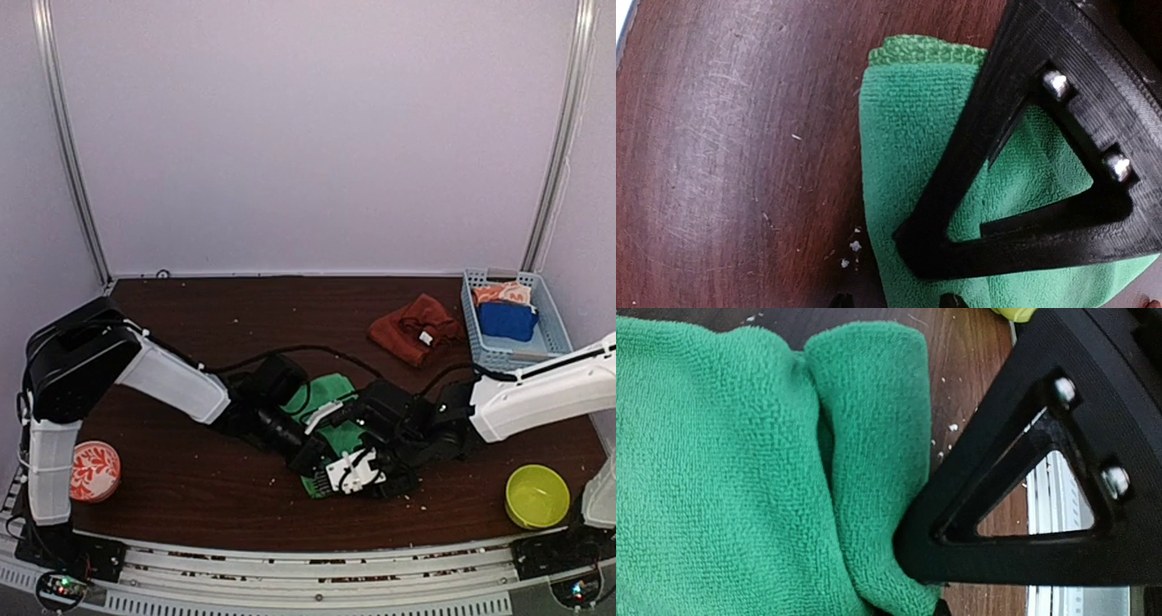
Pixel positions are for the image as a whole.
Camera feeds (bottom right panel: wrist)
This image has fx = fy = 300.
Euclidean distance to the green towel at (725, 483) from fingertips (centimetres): 7
